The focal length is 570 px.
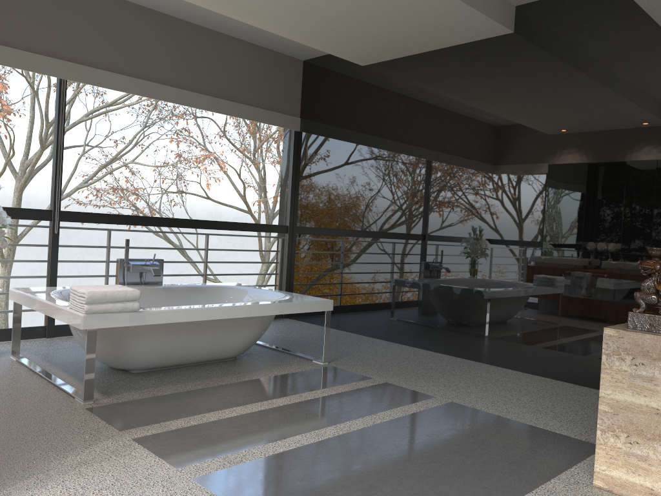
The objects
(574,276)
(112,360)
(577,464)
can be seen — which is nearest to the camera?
(577,464)

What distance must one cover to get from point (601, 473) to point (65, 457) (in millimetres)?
2313

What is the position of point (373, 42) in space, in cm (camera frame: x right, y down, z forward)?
(39, -182, 521)

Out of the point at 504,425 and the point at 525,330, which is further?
the point at 525,330

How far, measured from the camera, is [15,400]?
3.18 m

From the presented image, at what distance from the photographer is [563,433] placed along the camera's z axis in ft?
10.4

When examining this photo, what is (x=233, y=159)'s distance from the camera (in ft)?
26.4

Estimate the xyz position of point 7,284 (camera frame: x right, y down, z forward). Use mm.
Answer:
(-9067, 1184, 16064)

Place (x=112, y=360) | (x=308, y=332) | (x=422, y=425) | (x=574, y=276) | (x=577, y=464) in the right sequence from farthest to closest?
(x=308, y=332) → (x=574, y=276) → (x=112, y=360) → (x=422, y=425) → (x=577, y=464)

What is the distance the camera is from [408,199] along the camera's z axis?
5489 millimetres

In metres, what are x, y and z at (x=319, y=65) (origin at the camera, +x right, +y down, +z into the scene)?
(-0.13, -1.99, 6.43)

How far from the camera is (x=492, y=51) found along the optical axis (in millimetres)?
4895

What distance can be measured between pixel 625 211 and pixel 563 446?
1931 millimetres

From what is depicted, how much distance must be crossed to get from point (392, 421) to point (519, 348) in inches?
73.2

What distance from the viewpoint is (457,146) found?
16.8ft

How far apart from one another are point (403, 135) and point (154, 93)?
7.85ft

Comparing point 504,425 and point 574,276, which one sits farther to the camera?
point 574,276

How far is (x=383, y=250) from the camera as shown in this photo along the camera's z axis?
18.7 ft

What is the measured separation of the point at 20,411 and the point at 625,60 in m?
4.49

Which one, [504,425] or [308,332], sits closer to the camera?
[504,425]

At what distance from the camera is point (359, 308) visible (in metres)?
5.89

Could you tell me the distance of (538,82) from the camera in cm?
459

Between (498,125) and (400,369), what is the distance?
7.19 feet
